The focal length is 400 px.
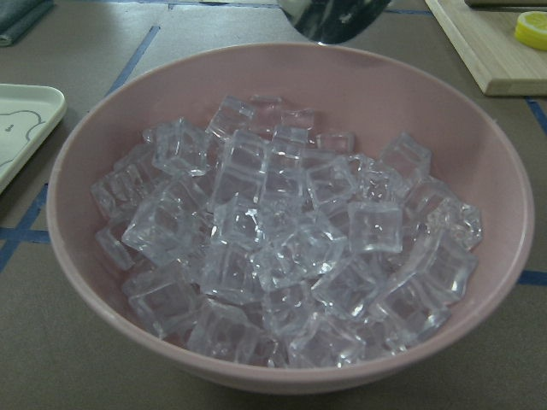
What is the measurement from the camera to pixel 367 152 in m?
0.249

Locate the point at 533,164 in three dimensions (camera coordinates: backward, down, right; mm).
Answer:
(-313, -34, 205)

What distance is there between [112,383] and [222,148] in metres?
0.137

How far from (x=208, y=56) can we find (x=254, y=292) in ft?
0.472

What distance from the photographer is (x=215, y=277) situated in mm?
177

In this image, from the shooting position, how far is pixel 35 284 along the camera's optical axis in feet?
0.788

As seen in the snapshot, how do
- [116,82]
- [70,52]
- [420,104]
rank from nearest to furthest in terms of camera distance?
[420,104], [116,82], [70,52]

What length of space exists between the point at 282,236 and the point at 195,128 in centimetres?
8.5

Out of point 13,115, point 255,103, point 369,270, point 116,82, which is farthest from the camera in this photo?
point 116,82

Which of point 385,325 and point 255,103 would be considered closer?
point 385,325

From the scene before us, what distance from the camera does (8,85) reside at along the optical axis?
1.213 feet

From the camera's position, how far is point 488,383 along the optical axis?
20.1 centimetres

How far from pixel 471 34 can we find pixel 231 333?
42.8cm

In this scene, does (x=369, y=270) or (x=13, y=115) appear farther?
(x=13, y=115)

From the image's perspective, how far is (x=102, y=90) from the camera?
38.4cm

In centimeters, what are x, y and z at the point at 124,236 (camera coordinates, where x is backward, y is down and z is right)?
(-18.2, 1.3, -6.8)

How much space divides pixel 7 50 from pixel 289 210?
42.2 cm

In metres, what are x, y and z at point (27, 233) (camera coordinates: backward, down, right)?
(-0.266, 0.018, -0.165)

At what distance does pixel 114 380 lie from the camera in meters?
0.202

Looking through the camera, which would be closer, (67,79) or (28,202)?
(28,202)

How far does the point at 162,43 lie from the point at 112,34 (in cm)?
6.9

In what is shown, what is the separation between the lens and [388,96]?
231mm

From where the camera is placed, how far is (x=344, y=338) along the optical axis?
15.2 centimetres
